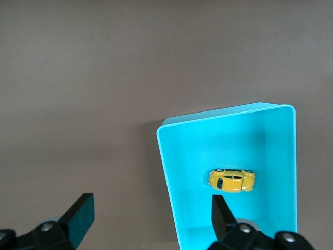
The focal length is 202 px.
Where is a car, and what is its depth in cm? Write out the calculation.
Location: (232, 180)
Edges: (208, 180), (254, 181)
Apparent size = √((254 − 208)² + (181 − 180)²) = 46 px
Real size ≈ 10.4 cm
Depth = focal length × real size / apparent size = 202 × 10.4 / 46 = 45.7 cm
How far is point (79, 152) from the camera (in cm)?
47.4
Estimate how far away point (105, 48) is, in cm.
41.4
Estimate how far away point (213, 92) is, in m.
0.433
